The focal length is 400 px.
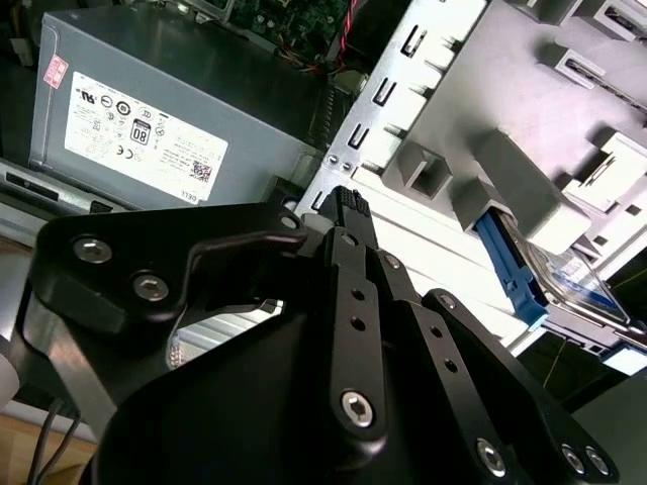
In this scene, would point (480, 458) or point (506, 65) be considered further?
point (506, 65)

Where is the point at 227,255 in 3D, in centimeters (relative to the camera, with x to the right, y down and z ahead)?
(-2.3, 0.3, 9.6)

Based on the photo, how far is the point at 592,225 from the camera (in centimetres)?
38.1

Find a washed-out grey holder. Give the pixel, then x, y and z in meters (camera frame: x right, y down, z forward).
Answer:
[484, 62], at (0.128, -0.141, 0.313)

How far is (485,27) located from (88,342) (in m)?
0.335

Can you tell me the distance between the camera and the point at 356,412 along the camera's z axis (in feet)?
0.211

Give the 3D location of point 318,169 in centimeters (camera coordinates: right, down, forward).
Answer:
(-0.2, -3.4, 18.9)

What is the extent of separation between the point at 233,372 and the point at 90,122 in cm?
18.3

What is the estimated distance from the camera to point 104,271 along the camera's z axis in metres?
0.070

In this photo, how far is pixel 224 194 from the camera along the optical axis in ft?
0.709

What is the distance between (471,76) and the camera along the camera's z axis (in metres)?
0.319

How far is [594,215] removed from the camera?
0.370 m

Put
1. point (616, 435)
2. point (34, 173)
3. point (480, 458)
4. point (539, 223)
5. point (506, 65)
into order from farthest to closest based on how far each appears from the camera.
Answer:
point (616, 435) > point (506, 65) > point (539, 223) > point (34, 173) > point (480, 458)

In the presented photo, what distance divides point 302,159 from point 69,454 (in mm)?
1061

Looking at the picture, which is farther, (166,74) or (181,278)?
(166,74)

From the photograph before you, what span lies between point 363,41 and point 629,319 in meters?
0.272

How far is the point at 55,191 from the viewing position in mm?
211

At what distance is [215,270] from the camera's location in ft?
0.316
